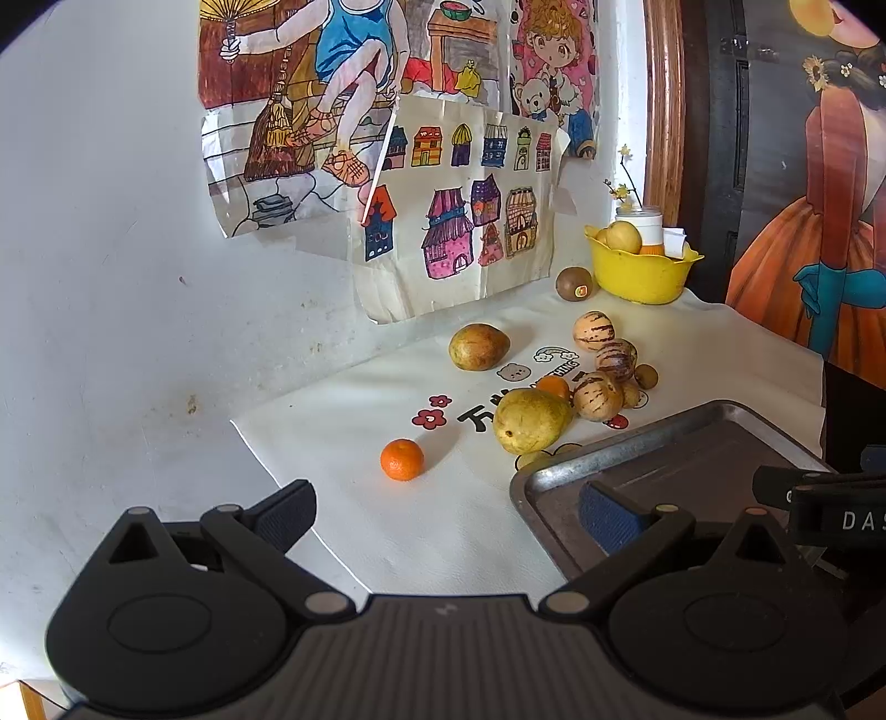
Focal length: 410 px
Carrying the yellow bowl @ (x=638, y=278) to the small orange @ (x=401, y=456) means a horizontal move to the left in the frame.
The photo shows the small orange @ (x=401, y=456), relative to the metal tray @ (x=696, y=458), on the left.
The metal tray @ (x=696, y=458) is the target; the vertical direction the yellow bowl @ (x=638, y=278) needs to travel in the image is down.
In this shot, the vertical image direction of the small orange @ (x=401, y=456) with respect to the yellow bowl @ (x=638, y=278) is down.
